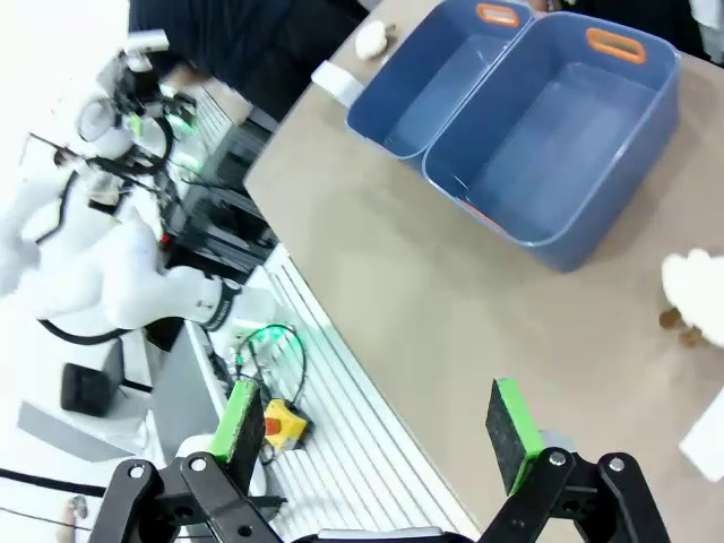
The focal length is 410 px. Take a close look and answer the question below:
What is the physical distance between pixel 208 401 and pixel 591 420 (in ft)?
2.906

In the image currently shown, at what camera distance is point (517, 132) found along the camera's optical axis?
475 millimetres

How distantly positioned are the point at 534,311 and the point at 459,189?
7.16 inches

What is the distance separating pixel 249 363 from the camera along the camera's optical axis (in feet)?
3.027

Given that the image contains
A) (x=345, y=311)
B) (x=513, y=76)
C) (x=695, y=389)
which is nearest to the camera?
(x=695, y=389)

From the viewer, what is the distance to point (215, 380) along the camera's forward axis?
979 millimetres

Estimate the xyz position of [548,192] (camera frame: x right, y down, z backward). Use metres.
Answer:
(0.210, -0.099, -0.425)

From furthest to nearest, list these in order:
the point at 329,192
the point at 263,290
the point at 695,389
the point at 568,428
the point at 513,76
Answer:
the point at 263,290 > the point at 329,192 > the point at 513,76 > the point at 568,428 > the point at 695,389

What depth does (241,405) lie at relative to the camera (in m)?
0.119

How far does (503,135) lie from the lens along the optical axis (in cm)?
47.8

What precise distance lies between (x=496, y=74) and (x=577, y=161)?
0.454 feet

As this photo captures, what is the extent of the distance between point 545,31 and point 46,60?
15.409 feet

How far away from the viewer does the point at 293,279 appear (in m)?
0.933

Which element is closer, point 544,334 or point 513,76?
point 544,334

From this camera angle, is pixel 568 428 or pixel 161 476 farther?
pixel 568 428

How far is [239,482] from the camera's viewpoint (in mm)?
103

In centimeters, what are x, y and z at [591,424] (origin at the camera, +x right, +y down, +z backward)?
(21.4, 13.6, -32.6)

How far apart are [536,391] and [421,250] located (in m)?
0.240

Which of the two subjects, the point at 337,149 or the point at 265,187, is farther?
the point at 265,187

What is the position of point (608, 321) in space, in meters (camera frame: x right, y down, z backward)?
(0.238, 0.041, -0.347)

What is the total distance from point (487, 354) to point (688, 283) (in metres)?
0.225

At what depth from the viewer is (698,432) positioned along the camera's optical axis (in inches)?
9.91

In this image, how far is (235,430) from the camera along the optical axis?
0.109m
